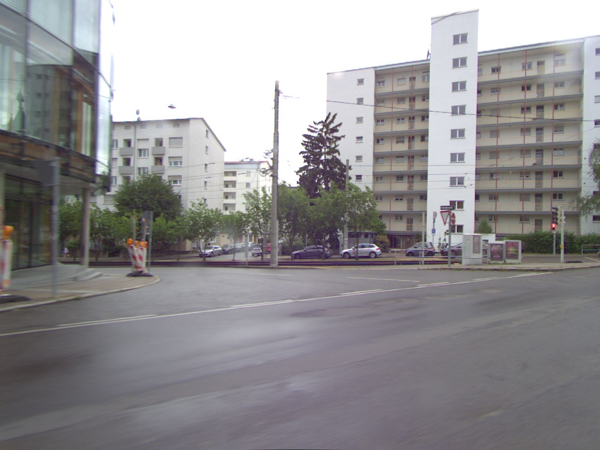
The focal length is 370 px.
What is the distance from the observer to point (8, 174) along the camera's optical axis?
13.5m

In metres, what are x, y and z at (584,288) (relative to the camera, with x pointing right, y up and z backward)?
(7.36, -1.57, -9.59)

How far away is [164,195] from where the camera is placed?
48.6 metres

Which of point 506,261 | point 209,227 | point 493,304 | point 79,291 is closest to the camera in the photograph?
point 493,304

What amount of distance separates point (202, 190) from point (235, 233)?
25467 millimetres

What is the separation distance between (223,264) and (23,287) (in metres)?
16.5

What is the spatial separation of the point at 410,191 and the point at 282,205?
82.9 feet

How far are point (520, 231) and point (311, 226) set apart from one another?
97.5ft

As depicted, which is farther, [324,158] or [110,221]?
[324,158]

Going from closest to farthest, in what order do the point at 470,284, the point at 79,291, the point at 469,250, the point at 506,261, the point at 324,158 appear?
the point at 79,291, the point at 470,284, the point at 506,261, the point at 469,250, the point at 324,158

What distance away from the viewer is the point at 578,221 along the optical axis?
45066mm

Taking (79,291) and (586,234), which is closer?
(79,291)

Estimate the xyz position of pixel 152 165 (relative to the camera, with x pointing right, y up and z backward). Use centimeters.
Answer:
(-2225, 859, -5537)

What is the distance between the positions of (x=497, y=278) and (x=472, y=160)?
3634 centimetres

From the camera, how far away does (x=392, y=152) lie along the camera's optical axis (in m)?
53.8

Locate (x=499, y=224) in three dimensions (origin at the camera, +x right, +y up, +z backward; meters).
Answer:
(26.59, 0.10, -49.46)

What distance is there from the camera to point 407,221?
53982 mm

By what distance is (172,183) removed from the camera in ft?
180

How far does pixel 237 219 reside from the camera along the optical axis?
3452 cm

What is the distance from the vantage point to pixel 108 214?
39.7m

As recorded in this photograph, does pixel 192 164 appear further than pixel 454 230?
Yes

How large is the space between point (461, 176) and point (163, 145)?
1652 inches

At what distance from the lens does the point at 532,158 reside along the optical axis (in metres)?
48.5
